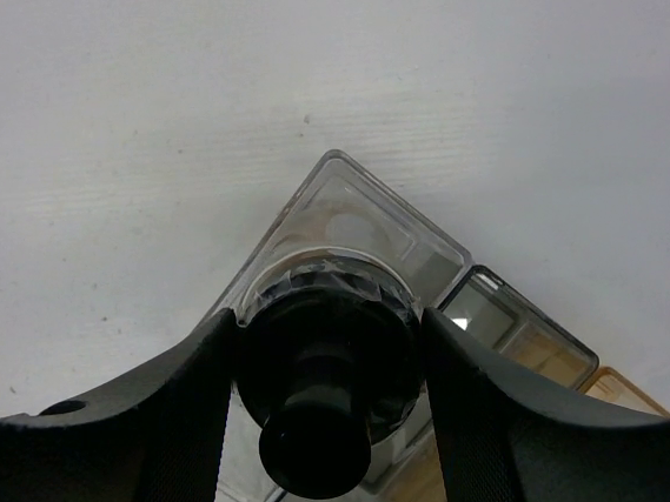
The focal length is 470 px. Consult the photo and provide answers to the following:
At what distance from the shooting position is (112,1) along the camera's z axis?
0.231 metres

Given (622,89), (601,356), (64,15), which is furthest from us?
(601,356)

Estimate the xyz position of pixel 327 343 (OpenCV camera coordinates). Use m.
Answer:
(-0.002, 0.023, 0.117)

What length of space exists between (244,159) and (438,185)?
0.354ft

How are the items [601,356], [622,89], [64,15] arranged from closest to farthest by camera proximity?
[64,15] < [622,89] < [601,356]

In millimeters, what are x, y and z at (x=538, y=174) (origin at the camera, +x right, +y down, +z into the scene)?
(115, -43, 260)

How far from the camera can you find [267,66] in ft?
0.790

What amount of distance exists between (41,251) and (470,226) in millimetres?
241

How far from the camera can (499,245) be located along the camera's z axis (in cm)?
26.8

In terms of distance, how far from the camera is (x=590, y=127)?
0.255m

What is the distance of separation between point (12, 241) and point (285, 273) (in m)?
0.204

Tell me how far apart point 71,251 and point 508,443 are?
254 mm

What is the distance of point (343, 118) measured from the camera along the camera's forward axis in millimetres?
248

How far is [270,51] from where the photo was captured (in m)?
0.239

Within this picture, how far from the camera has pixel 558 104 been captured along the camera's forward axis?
25.2 cm

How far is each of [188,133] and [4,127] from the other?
0.097 metres

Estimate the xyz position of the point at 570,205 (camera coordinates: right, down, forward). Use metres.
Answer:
(0.135, -0.026, 0.264)

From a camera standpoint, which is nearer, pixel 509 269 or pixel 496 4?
pixel 496 4

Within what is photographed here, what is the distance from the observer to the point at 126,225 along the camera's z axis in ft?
0.833

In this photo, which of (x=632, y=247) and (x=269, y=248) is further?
(x=632, y=247)

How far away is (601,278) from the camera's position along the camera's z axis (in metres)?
0.274

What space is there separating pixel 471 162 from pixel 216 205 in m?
0.143

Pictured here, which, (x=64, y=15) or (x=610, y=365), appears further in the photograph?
(x=610, y=365)
